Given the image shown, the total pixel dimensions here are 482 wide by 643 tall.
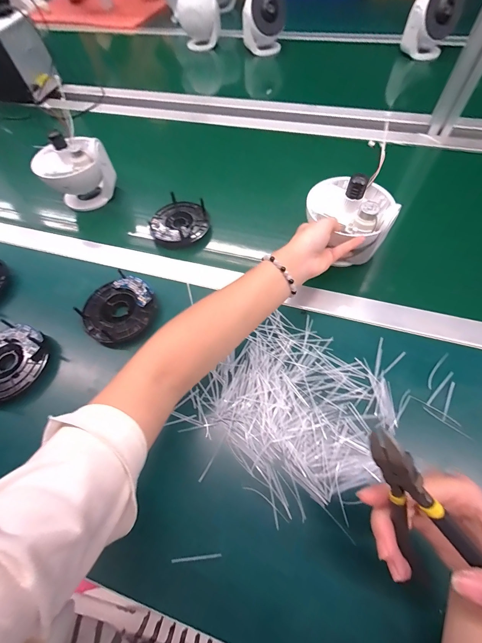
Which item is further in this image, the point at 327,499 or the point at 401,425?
the point at 401,425

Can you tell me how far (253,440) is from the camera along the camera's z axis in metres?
0.315

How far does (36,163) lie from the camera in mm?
489

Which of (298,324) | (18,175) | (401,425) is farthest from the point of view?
(18,175)

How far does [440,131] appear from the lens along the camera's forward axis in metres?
0.581

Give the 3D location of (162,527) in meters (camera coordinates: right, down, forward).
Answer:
(-0.079, 0.206, 0.284)

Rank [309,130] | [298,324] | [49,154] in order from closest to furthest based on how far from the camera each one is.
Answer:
[298,324]
[49,154]
[309,130]

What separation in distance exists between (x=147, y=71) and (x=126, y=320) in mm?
1548

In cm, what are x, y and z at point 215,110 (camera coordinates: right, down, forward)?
(-6.8, -55.9, 75.1)

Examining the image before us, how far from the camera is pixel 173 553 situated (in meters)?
0.275

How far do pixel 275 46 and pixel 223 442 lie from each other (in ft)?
3.661

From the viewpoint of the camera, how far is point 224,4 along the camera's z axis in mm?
1079

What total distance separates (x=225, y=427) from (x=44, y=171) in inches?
20.43

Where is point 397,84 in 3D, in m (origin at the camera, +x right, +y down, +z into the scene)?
(0.462, -0.699, 0.837)

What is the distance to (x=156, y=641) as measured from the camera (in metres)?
0.322

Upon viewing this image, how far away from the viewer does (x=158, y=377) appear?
247mm

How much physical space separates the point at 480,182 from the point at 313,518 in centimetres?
66.7

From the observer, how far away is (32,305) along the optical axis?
45.6 cm

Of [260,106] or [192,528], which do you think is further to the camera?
[260,106]

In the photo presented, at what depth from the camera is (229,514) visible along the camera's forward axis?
28.9cm

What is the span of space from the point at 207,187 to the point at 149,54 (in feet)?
2.830

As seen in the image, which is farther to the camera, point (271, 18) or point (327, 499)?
point (271, 18)

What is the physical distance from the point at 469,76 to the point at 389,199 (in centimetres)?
35.9
